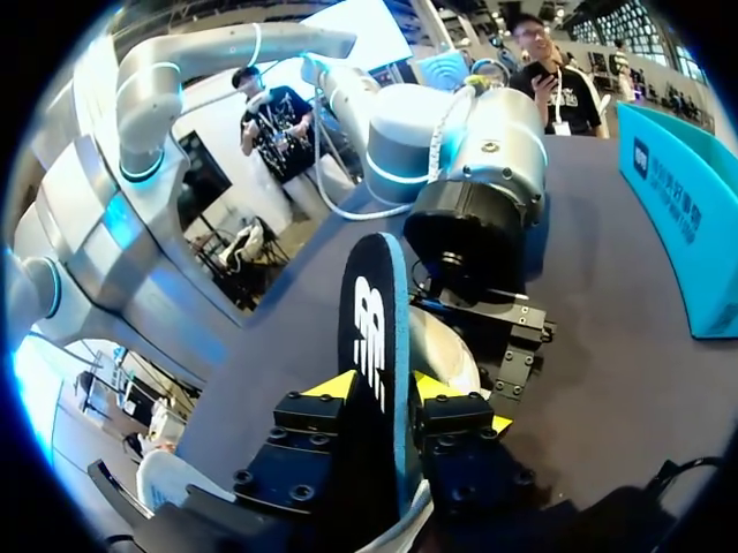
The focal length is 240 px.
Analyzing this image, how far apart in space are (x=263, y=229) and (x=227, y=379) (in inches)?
71.87

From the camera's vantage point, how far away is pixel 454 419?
7.0cm

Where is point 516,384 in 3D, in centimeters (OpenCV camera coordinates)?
(8.1, 6.3, 12.6)

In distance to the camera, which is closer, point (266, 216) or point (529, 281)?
point (529, 281)

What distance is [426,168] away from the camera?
0.266 meters

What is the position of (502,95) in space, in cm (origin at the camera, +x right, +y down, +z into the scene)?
(13.8, -22.3, 19.7)

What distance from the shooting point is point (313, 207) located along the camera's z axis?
159.5 cm

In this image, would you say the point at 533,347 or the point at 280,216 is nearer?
the point at 533,347

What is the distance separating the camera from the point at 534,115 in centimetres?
18.9

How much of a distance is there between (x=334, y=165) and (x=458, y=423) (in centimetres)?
168.6

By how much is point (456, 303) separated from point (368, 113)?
0.312 metres

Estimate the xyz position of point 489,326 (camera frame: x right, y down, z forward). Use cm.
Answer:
(7.1, 3.0, 15.4)

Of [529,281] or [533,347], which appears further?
[529,281]

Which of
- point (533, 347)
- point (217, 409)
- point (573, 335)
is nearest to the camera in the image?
point (533, 347)

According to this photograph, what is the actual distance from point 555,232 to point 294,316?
381 millimetres

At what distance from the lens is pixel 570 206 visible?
0.262 m

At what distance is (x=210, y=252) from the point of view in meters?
2.049

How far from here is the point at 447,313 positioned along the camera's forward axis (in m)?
0.169

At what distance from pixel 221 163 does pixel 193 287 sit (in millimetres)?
2485

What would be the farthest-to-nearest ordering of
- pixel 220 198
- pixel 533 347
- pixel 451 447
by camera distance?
pixel 220 198 > pixel 533 347 > pixel 451 447

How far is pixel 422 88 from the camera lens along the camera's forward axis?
215 millimetres

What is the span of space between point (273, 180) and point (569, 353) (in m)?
3.354

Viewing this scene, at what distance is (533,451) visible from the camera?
12.1 centimetres
